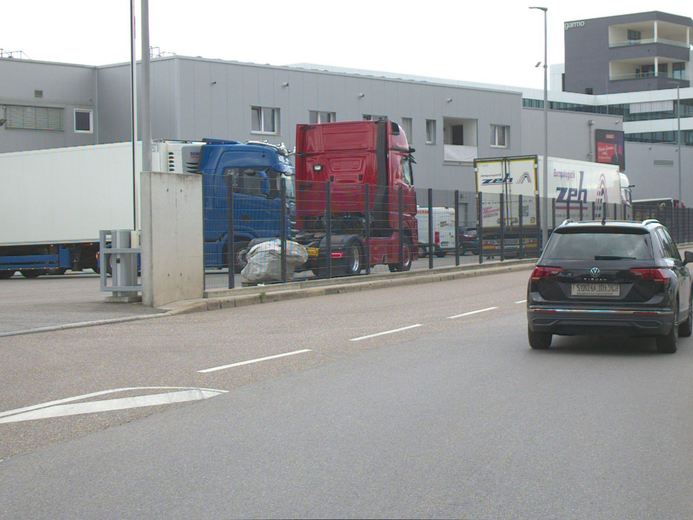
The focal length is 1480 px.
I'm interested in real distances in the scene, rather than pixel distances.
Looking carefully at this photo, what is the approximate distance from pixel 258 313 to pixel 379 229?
10402 mm

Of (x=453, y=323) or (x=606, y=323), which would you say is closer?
(x=606, y=323)

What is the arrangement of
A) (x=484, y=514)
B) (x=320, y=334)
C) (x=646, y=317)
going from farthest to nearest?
(x=320, y=334) > (x=646, y=317) > (x=484, y=514)

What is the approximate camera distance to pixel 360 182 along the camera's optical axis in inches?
1479

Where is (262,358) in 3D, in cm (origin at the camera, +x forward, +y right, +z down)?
(1691, -96, 111)

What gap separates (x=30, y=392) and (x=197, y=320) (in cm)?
949

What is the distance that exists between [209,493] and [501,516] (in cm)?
171

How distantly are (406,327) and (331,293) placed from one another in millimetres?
8162

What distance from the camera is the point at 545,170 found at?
2256 inches

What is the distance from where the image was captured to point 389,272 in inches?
1366

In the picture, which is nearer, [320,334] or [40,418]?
[40,418]

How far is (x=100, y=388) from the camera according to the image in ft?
45.0

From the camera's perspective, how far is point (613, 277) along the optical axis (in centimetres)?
1717

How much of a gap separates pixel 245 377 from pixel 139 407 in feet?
8.27

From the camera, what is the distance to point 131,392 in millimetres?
13430

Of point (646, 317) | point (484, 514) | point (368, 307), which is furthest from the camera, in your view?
point (368, 307)

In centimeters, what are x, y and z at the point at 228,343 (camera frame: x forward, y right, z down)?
(1878, -149, 105)

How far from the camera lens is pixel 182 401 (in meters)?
12.9

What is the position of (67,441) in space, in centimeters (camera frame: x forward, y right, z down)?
(1053, -198, 128)

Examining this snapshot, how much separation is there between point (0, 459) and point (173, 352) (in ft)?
25.0

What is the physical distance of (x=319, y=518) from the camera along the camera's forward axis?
765 centimetres

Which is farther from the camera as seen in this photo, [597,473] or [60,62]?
[60,62]

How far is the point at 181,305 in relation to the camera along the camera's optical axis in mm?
24450
